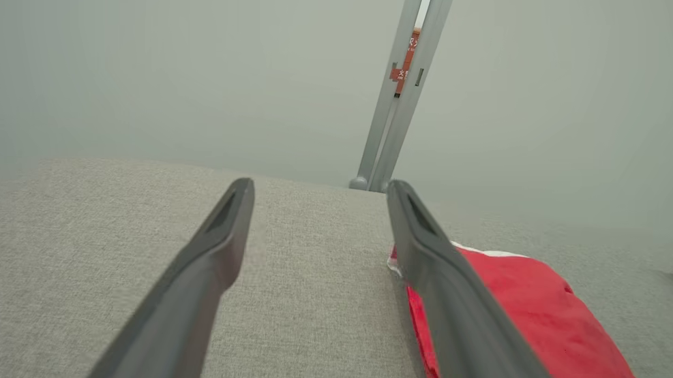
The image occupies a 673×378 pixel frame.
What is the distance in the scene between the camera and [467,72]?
0.67m

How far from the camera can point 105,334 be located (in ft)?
0.65

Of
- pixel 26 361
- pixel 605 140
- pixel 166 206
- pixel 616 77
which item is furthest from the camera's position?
pixel 605 140

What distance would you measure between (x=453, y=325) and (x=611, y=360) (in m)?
0.24

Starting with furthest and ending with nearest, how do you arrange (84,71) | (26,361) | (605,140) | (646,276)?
(605,140), (84,71), (646,276), (26,361)

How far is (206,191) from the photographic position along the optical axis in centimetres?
36.3

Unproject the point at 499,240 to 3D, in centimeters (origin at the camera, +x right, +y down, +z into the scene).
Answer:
(19.1, 6.0, 40.9)

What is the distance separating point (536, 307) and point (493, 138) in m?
0.56

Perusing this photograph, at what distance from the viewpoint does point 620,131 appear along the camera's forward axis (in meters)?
0.77

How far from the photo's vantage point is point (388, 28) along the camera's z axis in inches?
24.30

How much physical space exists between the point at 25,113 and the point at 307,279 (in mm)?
746

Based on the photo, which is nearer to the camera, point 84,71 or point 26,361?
point 26,361

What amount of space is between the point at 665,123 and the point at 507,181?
14.49 inches

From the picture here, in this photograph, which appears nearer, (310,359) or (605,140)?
(310,359)

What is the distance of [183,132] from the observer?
0.68 m

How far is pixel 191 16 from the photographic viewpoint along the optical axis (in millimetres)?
568

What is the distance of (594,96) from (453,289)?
2.800ft

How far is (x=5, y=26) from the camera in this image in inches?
21.04

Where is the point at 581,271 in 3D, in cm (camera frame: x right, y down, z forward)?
(27.0, 9.1, 38.6)

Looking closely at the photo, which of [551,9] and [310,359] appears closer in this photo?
[310,359]

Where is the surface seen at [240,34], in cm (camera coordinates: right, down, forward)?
(-17.9, -29.0, 59.3)

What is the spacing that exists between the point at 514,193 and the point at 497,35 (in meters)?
0.38

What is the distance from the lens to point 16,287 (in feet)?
0.69
